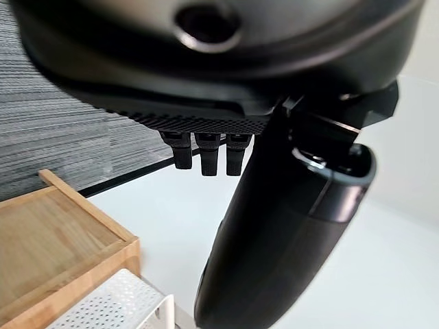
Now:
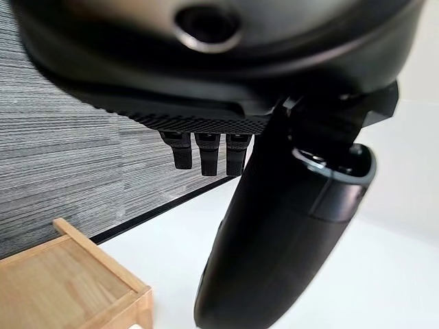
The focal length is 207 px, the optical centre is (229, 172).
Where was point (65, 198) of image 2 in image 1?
[50, 149]
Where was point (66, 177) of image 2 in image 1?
[49, 128]
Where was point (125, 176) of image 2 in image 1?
[111, 132]
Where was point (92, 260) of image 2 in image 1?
[81, 210]
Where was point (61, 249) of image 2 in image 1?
[49, 198]
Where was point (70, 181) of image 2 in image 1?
[54, 132]
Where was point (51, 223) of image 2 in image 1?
[37, 174]
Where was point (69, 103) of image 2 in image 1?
hidden
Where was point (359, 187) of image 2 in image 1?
on the gripper
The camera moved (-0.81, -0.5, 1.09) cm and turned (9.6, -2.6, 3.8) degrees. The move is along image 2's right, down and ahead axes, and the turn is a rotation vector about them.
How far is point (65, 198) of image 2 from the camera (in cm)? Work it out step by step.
In image 1: (50, 149)
Lens distortion: small
With the camera's turn undone = (50, 149) rotated by (-9.6, 2.6, -3.8) degrees = (66, 195)
Shift in y = 195 - 198 = -3 px, too small to triangulate
Estimated depth ≈ 64.9 cm
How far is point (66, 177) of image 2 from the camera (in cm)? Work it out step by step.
In image 1: (49, 128)
Lens distortion: small
With the camera's turn undone = (49, 128) rotated by (-9.6, 2.6, -3.8) degrees = (66, 175)
Shift in y = 175 - 177 = -2 px, too small to triangulate
Estimated depth ≈ 63.8 cm
